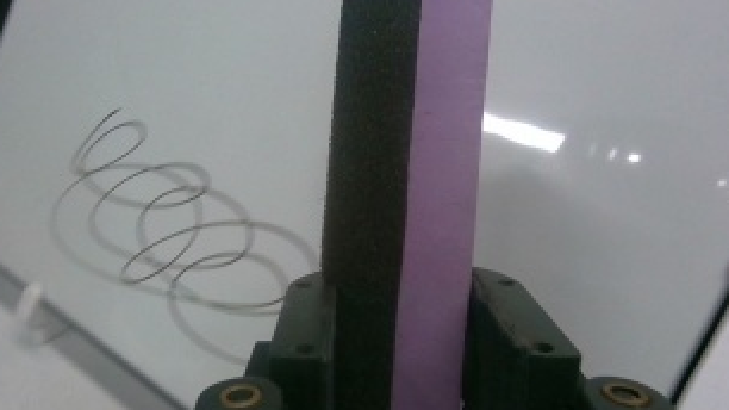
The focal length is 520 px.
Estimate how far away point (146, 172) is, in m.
0.251
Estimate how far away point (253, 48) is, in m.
0.228
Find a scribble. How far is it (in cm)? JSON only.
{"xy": [163, 194], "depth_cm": 24.5}
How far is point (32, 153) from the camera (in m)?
0.292
